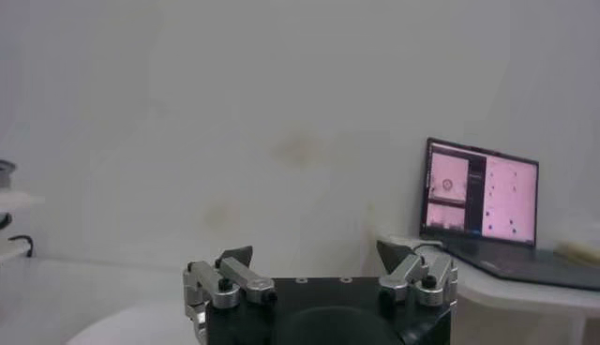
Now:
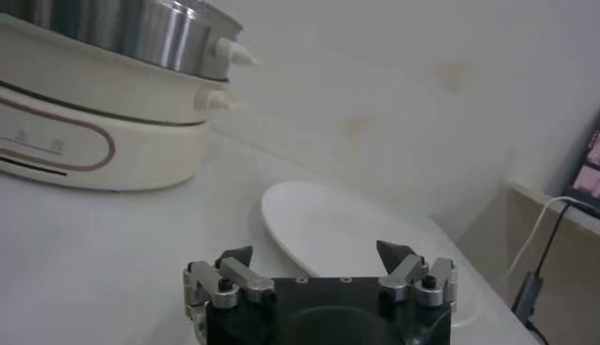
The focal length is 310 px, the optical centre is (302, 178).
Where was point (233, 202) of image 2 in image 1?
out of view
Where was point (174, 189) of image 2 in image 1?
out of view
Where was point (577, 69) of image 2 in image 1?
[395, 125]
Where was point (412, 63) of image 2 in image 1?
[251, 146]
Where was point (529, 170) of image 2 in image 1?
[387, 217]
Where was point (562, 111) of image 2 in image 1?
[396, 160]
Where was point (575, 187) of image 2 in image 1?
[428, 224]
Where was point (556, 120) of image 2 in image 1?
[394, 169]
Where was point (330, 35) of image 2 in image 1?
[164, 134]
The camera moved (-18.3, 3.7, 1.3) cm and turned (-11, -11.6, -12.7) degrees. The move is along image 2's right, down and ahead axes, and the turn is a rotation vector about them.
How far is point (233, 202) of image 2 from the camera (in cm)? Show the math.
Same point in image 1: out of view, so can't triangulate
Depth ≈ 44.1 cm
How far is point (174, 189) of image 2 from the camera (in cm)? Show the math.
Same point in image 1: out of view, so can't triangulate
Depth ≈ 41.0 cm
